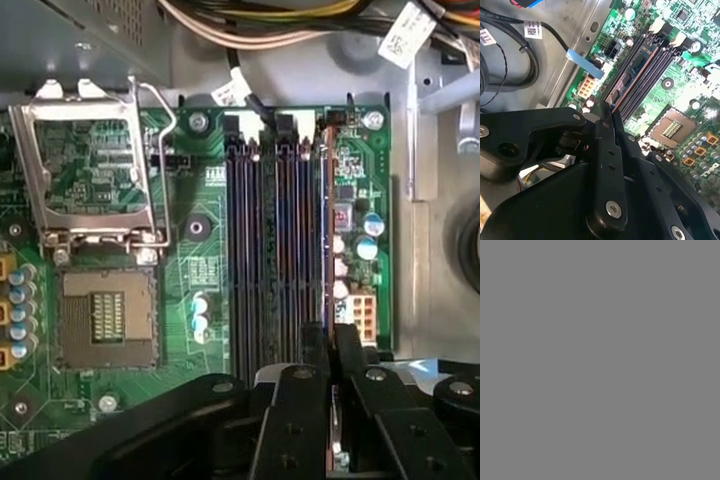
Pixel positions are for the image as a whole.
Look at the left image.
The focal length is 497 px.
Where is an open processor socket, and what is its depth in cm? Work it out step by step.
Position in the image: (108, 311)
Edges: (58, 319), (155, 319)
Span in the image = 155 - 58 = 97 px
True span ≈ 4.1 cm
Depth = focal length · true span / span in the image = 497 · 4.1 / 97 = 21.0 cm
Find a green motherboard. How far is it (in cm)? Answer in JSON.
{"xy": [196, 256], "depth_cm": 20.6}
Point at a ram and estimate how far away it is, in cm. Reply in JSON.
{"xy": [328, 231], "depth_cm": 19.7}
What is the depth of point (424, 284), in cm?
22.2
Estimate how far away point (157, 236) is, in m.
0.20
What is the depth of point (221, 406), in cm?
9.8
